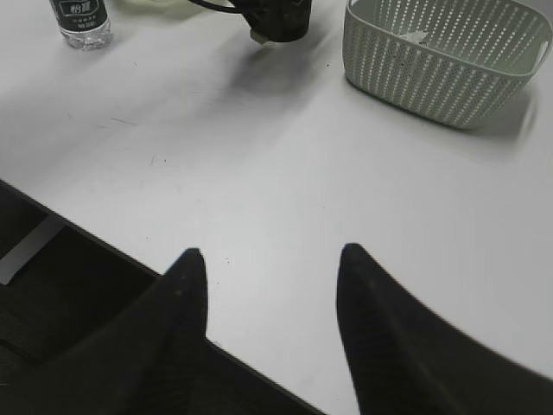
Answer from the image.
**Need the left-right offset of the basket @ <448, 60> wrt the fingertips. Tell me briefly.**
Approximately 172 mm to the right.

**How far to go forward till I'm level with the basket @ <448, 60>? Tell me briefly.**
The basket @ <448, 60>: 319 mm.

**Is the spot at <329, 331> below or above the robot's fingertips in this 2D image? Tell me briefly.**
In the 2D image, the spot at <329, 331> is below the robot's fingertips.

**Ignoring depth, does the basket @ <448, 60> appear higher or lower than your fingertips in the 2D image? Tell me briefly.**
The basket @ <448, 60> is higher in the 2D image.

